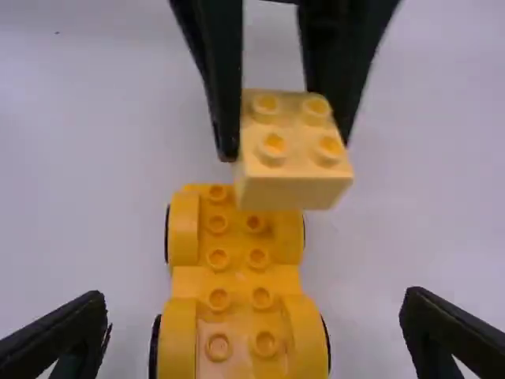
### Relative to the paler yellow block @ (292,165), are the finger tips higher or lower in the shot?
In the shot, the finger tips appear lower than the paler yellow block @ (292,165).

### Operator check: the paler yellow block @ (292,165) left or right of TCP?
I'm going with right.

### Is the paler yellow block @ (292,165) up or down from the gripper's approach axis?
The gripper should go up.

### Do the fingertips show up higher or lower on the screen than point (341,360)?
The fingertips are higher in the photo.

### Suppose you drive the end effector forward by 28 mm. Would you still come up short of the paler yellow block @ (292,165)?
no

